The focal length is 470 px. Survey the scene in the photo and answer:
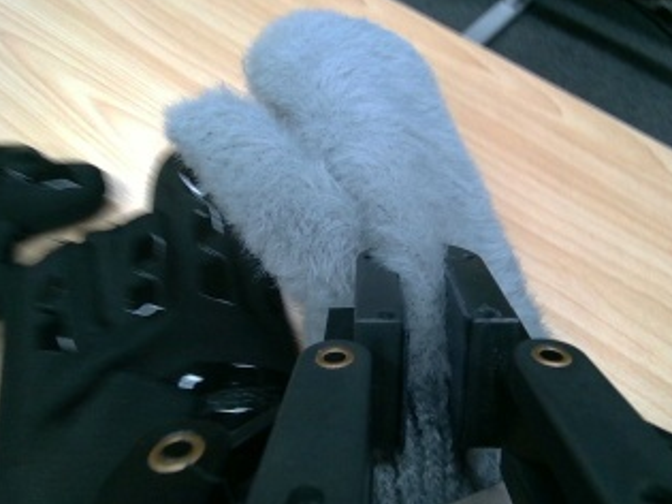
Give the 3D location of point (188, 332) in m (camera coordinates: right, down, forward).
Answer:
(-0.051, 0.028, 0.167)

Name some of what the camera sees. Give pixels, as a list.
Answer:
- grey fuzzy mitten (353, 131)

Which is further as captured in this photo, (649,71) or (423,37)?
(649,71)

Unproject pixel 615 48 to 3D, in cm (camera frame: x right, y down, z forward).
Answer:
(88.3, -64.5, 138.0)

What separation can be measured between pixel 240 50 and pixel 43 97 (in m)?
0.101

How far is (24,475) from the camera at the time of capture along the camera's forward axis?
0.482 ft

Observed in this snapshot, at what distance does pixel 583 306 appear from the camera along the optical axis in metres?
0.198

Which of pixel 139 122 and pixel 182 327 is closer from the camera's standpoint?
pixel 182 327

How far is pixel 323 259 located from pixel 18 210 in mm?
143

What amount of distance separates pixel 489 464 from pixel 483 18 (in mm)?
1555

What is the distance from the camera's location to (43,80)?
244mm

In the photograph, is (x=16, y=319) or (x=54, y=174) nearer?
(x=16, y=319)

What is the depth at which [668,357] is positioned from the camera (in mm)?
188

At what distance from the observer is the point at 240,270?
0.181m

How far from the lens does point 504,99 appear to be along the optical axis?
0.857ft

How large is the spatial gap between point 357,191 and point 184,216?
0.094 m

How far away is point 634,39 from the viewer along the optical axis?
139.9 centimetres

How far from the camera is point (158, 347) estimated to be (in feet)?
0.539
